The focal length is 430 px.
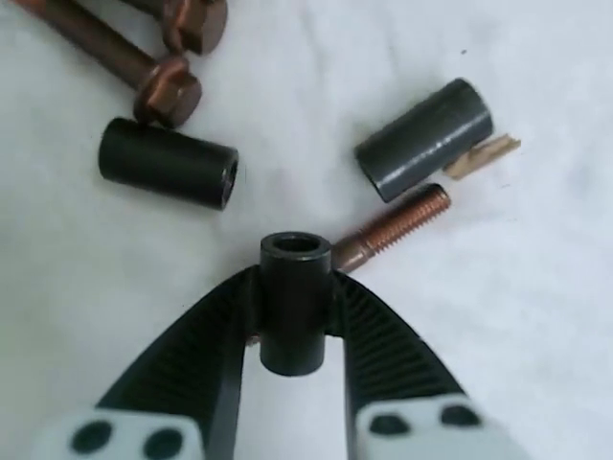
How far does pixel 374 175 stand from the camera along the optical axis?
0.388ft

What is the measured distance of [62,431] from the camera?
0.237ft

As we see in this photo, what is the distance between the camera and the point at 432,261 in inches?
5.52

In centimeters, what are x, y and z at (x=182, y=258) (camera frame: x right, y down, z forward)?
(-4.4, 0.9, 14.1)

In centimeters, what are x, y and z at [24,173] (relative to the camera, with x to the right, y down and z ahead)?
(-9.3, -1.8, 13.8)

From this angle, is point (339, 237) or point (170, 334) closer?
point (170, 334)

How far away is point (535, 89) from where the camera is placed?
129 millimetres

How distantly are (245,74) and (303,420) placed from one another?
0.382 feet

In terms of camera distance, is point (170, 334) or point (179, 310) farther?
point (179, 310)

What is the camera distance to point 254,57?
0.424 feet

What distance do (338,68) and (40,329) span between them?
0.131m

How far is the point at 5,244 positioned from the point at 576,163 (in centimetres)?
18.4

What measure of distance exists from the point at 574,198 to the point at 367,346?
0.086 meters

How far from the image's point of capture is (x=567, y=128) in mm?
131

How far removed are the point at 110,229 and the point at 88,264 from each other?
0.014 m

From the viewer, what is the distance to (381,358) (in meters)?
0.095

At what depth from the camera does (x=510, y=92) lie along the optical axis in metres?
0.129

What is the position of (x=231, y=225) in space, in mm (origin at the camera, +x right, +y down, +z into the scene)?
(-28, -2, 139)

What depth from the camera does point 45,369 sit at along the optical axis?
0.490ft

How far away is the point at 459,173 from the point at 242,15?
79mm
